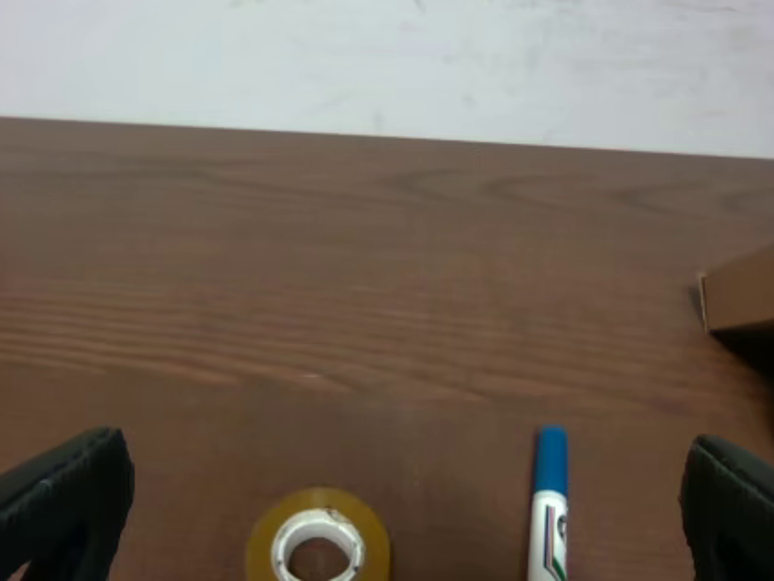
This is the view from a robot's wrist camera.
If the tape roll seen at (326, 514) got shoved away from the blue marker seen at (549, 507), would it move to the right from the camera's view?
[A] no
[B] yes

A

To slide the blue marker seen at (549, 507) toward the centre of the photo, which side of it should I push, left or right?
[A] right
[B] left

A

